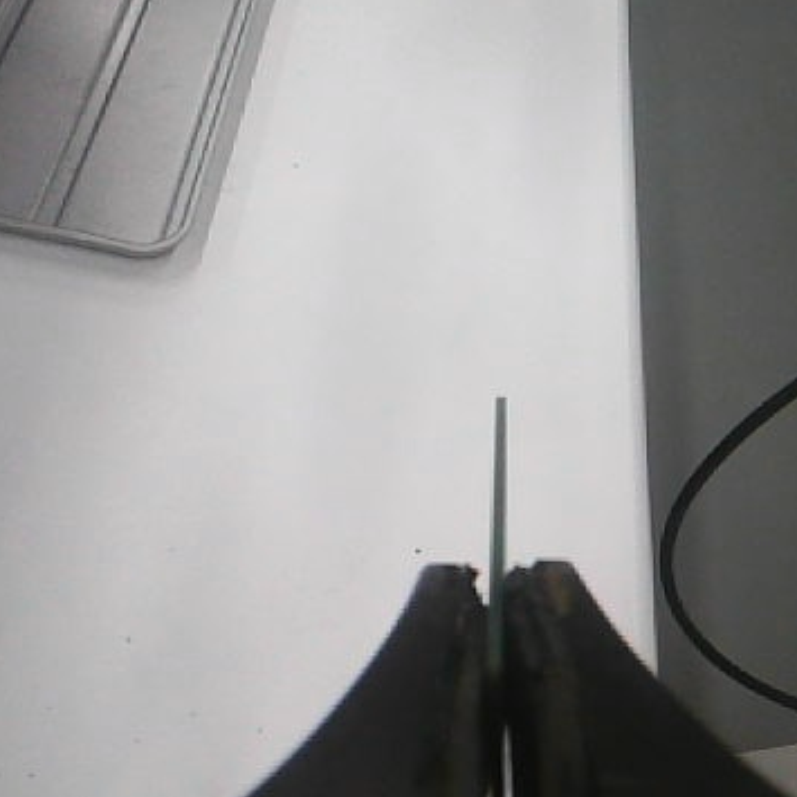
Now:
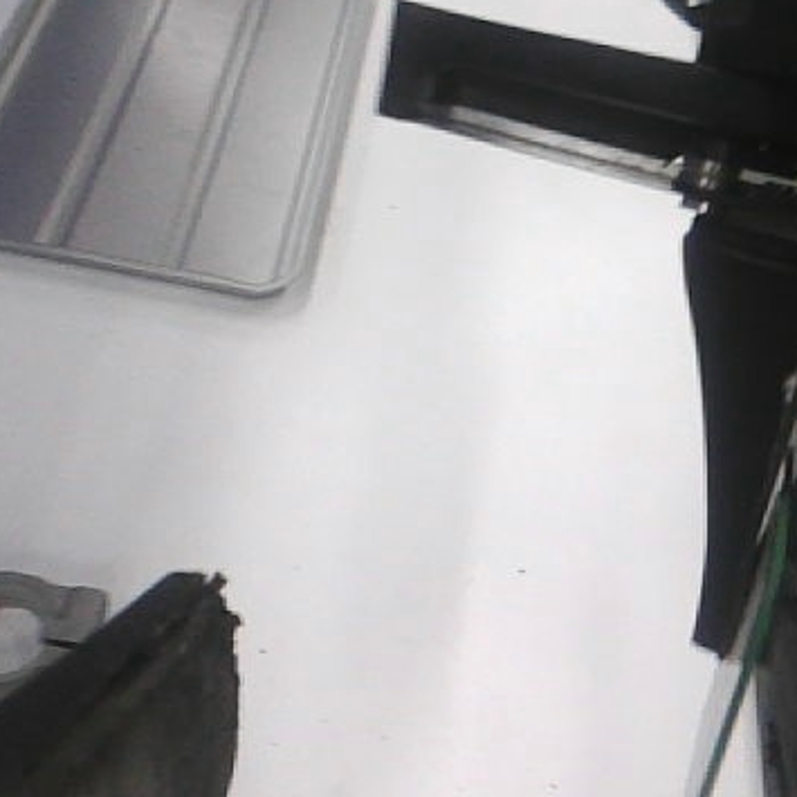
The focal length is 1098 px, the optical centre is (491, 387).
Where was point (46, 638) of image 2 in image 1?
out of view
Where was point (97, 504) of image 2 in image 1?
out of view
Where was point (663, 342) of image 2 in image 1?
[573, 311]
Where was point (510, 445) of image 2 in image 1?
[409, 417]
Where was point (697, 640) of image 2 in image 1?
moved
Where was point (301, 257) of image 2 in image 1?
[191, 216]
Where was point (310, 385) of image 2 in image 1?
[196, 352]
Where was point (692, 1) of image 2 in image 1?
moved
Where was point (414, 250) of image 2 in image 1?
[314, 211]
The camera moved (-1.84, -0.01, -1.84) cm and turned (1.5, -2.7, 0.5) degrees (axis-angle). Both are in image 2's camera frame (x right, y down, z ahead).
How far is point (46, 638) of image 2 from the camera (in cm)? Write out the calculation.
In image 1: out of view, so can't triangulate
Depth by eye ≈ 33.3 cm
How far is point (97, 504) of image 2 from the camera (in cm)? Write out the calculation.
In image 1: out of view, so can't triangulate
Depth by eye ≈ 37.4 cm
